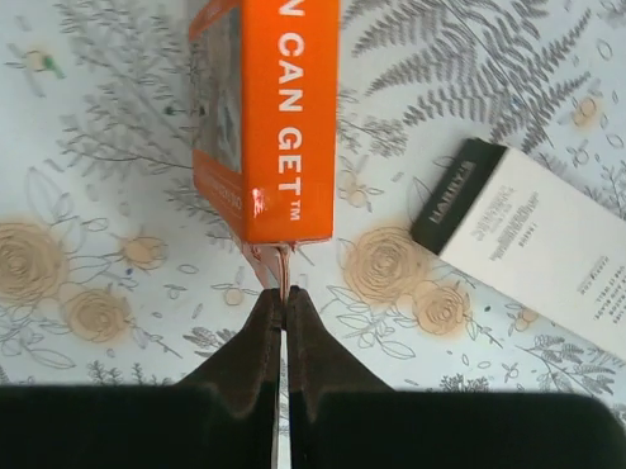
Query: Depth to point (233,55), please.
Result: about 12 cm
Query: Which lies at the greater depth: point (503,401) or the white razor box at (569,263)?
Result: the white razor box at (569,263)
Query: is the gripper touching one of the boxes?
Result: yes, it is
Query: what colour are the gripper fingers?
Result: The gripper fingers are black.
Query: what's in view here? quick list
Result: orange box, Harry's box, gripper fingers, floral-patterned surface
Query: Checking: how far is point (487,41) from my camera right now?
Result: about 23 cm
